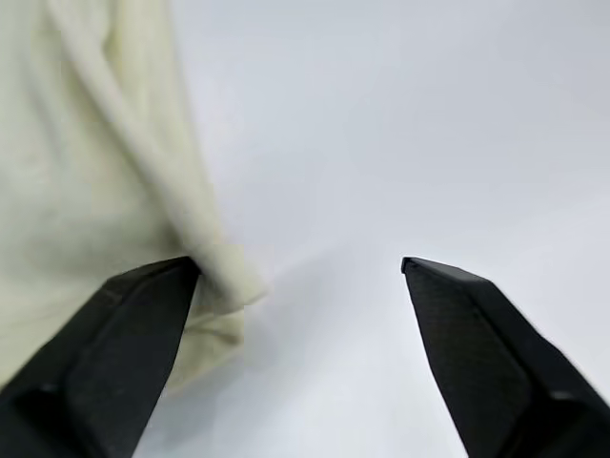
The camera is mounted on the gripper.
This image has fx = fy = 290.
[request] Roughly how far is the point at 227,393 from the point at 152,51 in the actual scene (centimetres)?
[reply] 16.2 centimetres.
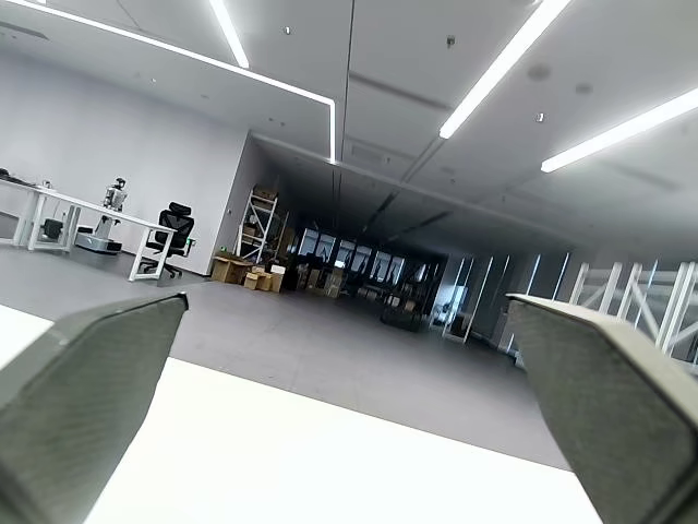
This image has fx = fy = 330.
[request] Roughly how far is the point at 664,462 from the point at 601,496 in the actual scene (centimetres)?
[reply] 1.9 centimetres.
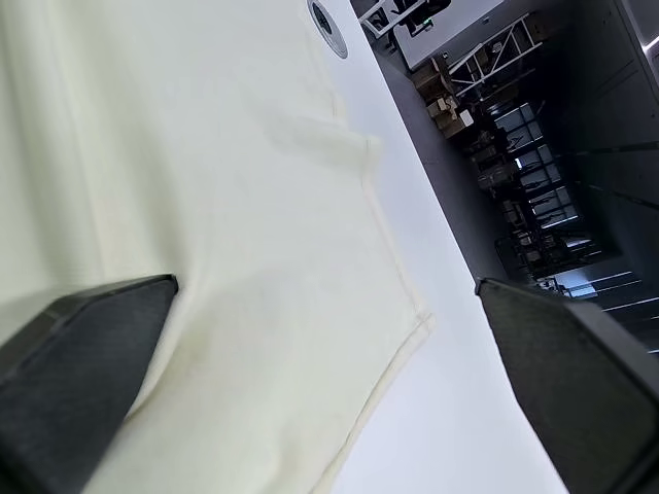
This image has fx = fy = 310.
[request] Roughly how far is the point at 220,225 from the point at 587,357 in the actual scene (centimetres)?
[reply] 11.3 centimetres.
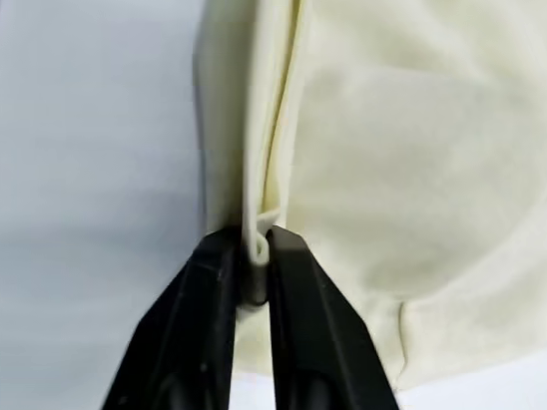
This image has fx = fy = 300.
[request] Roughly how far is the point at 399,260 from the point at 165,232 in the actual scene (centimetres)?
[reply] 8.5 centimetres.
